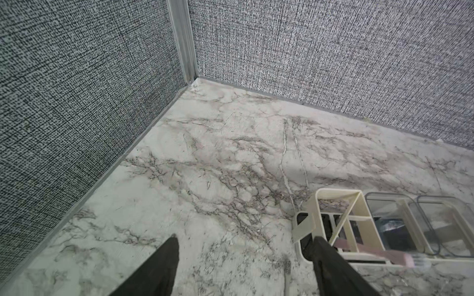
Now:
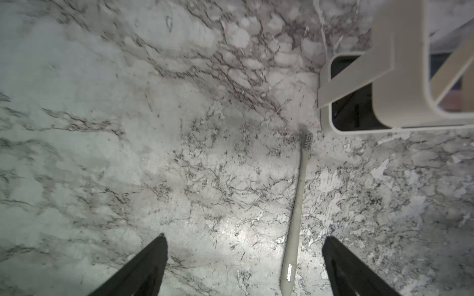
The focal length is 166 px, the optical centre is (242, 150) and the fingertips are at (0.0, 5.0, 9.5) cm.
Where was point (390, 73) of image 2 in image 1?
[314, 230]
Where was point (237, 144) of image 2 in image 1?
[240, 266]
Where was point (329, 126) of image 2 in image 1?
[301, 257]
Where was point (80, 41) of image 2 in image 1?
[156, 188]
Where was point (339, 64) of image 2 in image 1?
[301, 217]
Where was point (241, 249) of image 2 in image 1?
out of view
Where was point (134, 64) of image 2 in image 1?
[183, 204]
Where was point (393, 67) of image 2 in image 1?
[315, 227]
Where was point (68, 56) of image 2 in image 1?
[145, 195]
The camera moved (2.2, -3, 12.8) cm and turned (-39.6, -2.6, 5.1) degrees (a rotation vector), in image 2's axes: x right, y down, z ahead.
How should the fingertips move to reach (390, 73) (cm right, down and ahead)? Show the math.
Same point in image 1: (314, 230)
Lens distortion: small
Corrected for the turn = (314, 230) rotated by (39.6, 2.6, -5.1) degrees = (320, 103)
Shift in x = 320 - 390 = -70 px
Pixels from centre = 320 - 242 = 78 px
Depth = (focal length · move right - pixels from centre · move ahead) / shift = (166 · 2.2 - 78 · 12.8) / (-70) = (365.2 - 998.4) / (-70) = -633.2 / (-70) = 9.0 cm
Right of the camera ≈ 8.1 cm
Down from the camera ≈ -4.0 cm
From the fingertips = (right, down, depth) - fingertips = (8.1, -4.0, 9.0) - (0.0, 5.0, 9.5) = (8.1, -9.0, -0.5) cm
Is that point where the fingertips would close? no
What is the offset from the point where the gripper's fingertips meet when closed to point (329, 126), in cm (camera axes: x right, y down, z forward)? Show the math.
Same point in image 1: (301, 257)
Lens distortion: small
Corrected for the turn = (301, 257) rotated by (39.6, 2.6, -5.1) degrees = (304, 126)
Shift in x = 304 - 329 = -25 px
Pixels from centre = 304 - 242 = 62 px
Depth = (focal length · move right - pixels from centre · move ahead) / shift = (166 · 2.2 - 62 · 12.8) / (-25) = (365.2 - 793.6) / (-25) = -428.4 / (-25) = 17.1 cm
Right of the camera = (x - centre x) · depth / focal length = (329 - 242) · 17.1 / 166 = 9.0 cm
Down from the camera = (y - centre y) · depth / focal length = (126 - 150) · 17.1 / 166 = -2.5 cm
From the fingertips = (right, down, depth) - fingertips = (9.0, -2.5, 17.1) - (0.0, 5.0, 9.5) = (9.0, -7.5, 7.6) cm
Is that point where the fingertips would close? no
